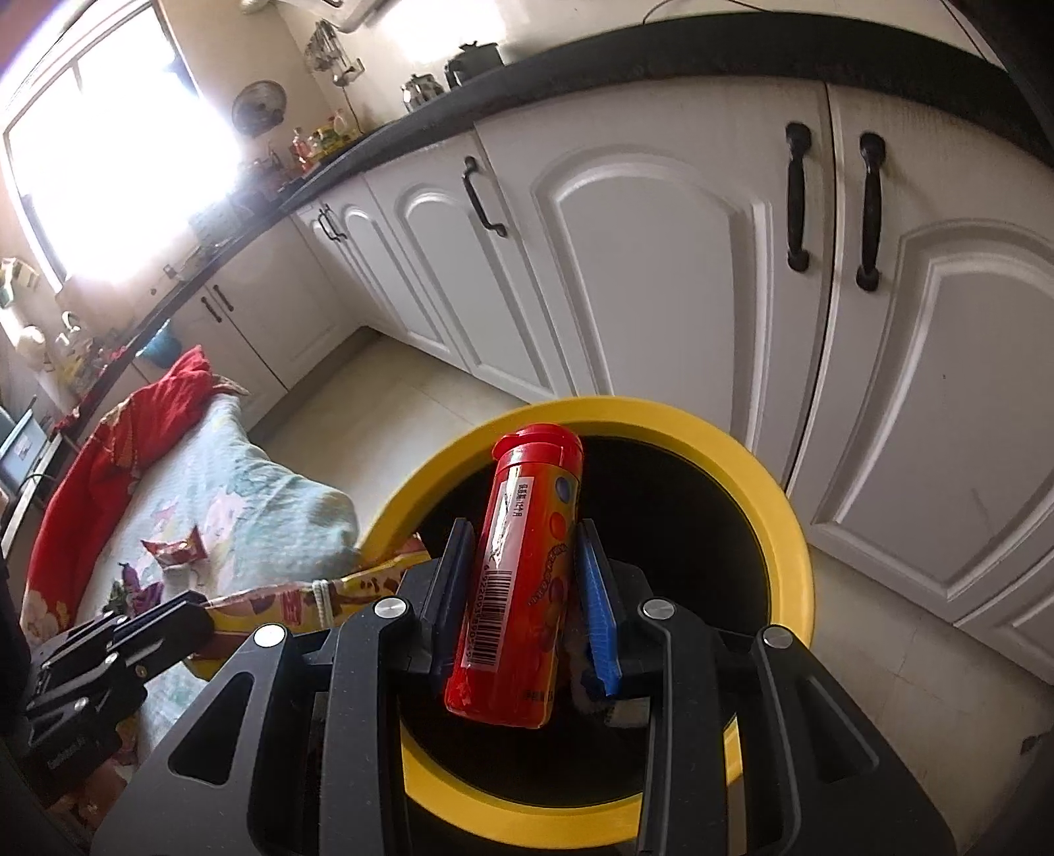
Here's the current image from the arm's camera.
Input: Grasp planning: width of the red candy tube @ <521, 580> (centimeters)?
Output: 2.7 cm
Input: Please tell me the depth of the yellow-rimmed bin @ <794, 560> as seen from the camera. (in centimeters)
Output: 15.7 cm
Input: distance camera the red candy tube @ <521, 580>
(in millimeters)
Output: 101 mm
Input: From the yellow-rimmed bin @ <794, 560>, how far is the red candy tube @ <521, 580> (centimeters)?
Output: 14.6 cm
